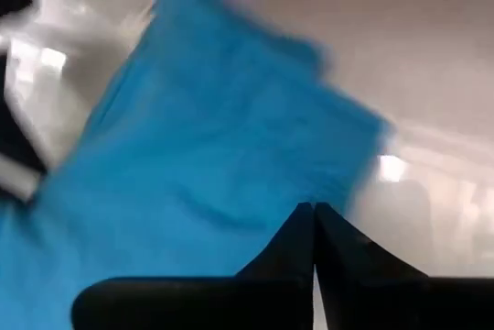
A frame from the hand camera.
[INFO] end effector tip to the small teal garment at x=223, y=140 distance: 3 in
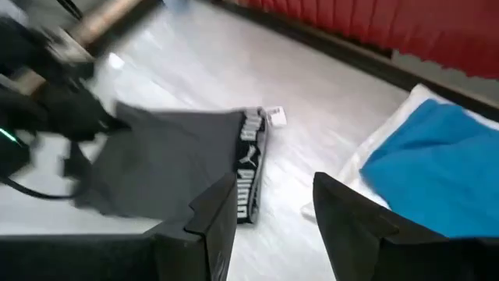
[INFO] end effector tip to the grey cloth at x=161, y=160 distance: 15 in
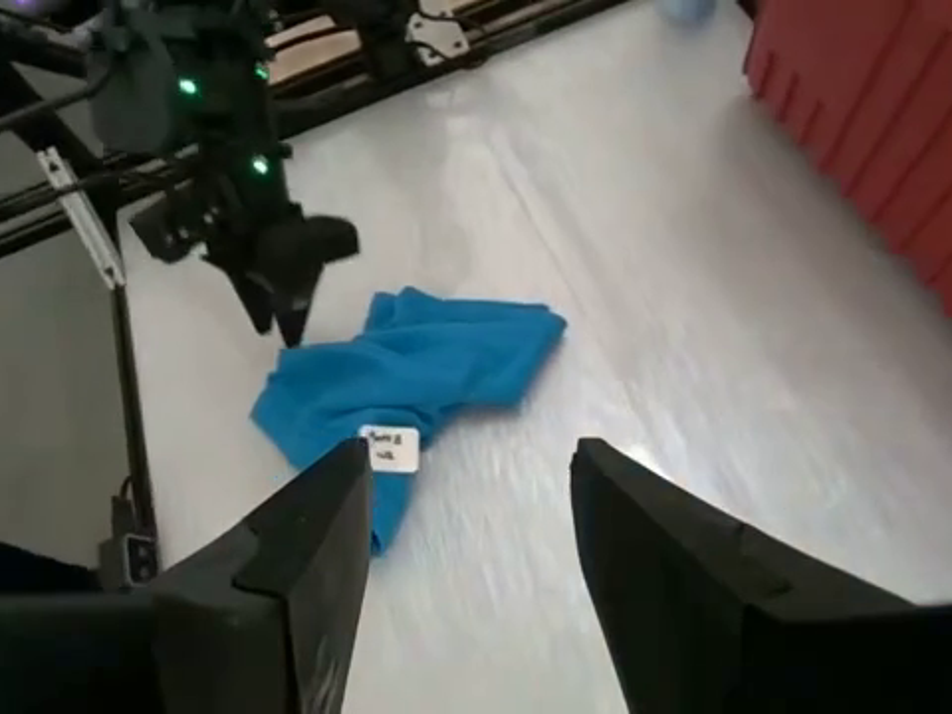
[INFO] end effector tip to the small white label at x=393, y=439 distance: 17 in
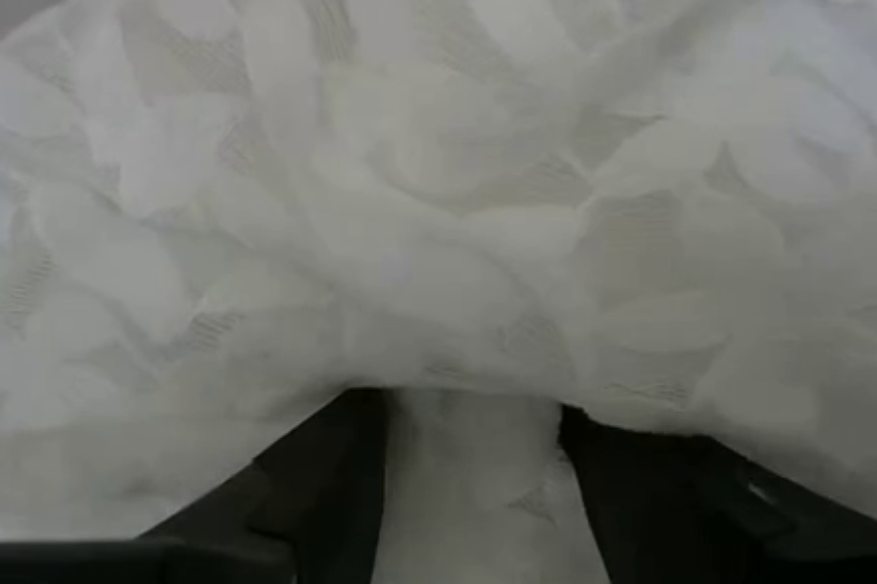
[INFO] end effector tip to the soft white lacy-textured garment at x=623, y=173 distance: 2 in
